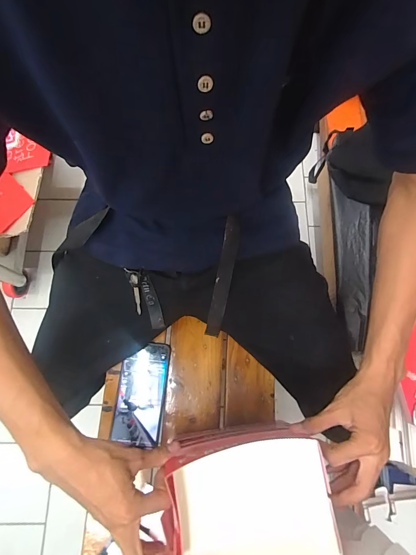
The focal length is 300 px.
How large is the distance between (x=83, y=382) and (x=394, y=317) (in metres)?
0.469

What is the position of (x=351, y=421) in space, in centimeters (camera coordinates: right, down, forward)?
(16.7, 16.7, 34.6)

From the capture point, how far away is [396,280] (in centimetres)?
36.7

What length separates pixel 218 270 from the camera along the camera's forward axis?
0.432 metres

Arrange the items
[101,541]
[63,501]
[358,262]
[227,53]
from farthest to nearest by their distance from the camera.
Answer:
[63,501] → [358,262] → [101,541] → [227,53]

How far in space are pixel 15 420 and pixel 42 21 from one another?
33.1 centimetres

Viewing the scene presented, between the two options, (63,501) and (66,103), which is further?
(63,501)

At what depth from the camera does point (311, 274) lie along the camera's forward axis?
48.7 cm

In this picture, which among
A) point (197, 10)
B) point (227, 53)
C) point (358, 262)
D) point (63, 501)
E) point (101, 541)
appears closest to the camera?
point (197, 10)

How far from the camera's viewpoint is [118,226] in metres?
0.393

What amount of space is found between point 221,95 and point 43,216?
3.276 feet

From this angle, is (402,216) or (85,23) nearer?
(85,23)

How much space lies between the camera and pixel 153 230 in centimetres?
39.2

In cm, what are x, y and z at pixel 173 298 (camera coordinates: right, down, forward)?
(-5.4, 3.3, 46.2)

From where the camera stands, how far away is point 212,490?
0.375 meters

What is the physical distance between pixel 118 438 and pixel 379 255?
473 mm

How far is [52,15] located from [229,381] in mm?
495

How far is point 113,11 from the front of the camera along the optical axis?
6.63 inches

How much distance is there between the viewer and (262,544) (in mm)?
343

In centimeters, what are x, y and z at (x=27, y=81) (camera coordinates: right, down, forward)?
(-12.8, -13.9, 21.1)

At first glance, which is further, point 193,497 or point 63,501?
point 63,501

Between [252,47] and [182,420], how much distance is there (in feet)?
1.649

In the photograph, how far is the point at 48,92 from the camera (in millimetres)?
219
